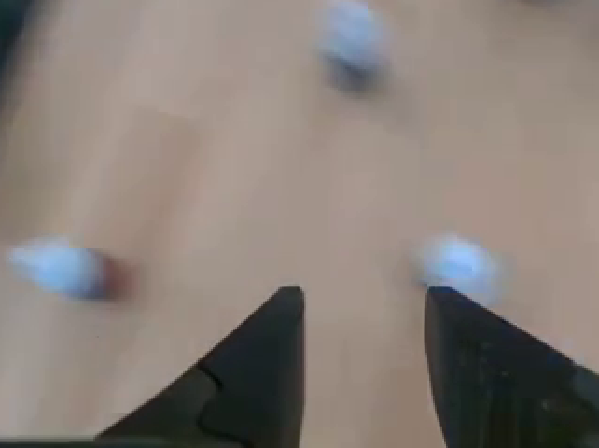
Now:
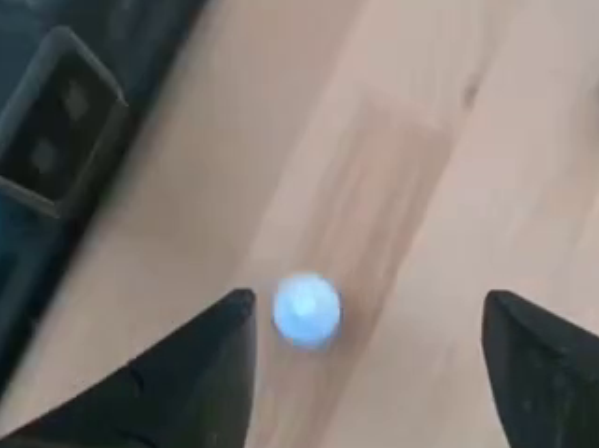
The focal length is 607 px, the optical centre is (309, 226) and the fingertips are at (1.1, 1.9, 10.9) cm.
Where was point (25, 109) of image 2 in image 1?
out of view
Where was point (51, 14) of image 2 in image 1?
out of view
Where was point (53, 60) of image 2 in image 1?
out of view
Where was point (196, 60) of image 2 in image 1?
[14, 88]
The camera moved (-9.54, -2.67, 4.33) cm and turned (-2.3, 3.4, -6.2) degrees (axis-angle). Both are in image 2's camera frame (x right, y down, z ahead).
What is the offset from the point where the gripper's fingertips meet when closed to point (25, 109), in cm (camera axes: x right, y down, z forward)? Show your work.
Same point in image 1: out of view, so can't triangulate
Depth ≈ 14.6 cm
Right of the camera = (x − centre x) × depth ÷ focal length = (25 − 309) × 14.6 ÷ 607 = -6.8 cm
Down from the camera = (y − centre y) × depth ÷ focal length = (109 − 226) × 14.6 ÷ 607 = -2.8 cm
From the fingertips = (right, down, depth) − fingertips = (-6.8, -2.8, 14.6) − (1.1, 1.9, 10.9) = (-7.9, -4.7, 3.7) cm
Would closing now pinch that exact spot? no
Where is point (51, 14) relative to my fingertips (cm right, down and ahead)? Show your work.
Same point in image 1: out of view, so can't triangulate
Depth ≈ 15.1 cm
Right of the camera = (x − centre x) × depth ÷ focal length = (51 − 309) × 15.1 ÷ 607 = -6.4 cm
Down from the camera = (y − centre y) × depth ÷ focal length = (14 − 226) × 15.1 ÷ 607 = -5.3 cm
From the fingertips = (right, down, depth) − fingertips = (-6.4, -5.3, 15.1) − (1.1, 1.9, 10.9) = (-7.5, -7.2, 4.2) cm
Would closing now pinch that exact spot? no
